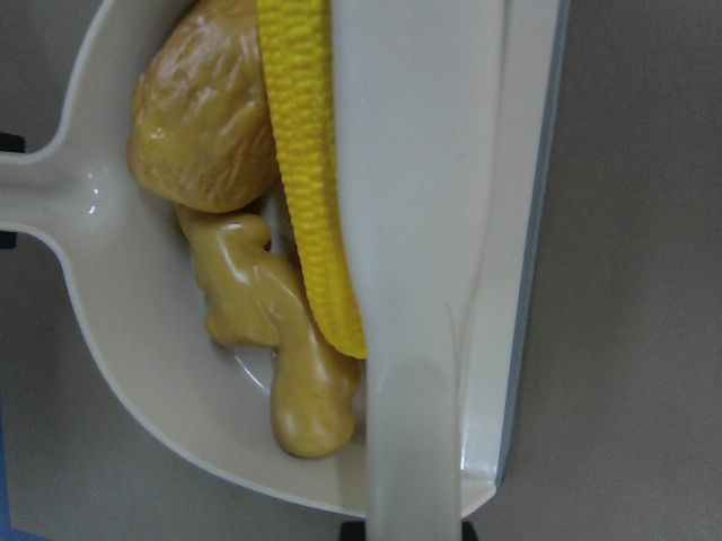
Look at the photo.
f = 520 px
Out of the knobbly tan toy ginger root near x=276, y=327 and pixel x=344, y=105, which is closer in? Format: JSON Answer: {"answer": "pixel x=344, y=105"}
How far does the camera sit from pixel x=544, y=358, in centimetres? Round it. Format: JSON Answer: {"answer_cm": 21}
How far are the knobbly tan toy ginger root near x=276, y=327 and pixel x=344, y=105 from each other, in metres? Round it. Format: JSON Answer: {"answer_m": 0.10}
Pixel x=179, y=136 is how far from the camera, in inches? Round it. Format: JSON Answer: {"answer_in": 7}
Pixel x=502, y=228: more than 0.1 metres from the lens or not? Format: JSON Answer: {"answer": true}
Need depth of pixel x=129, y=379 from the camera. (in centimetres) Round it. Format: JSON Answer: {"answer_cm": 20}
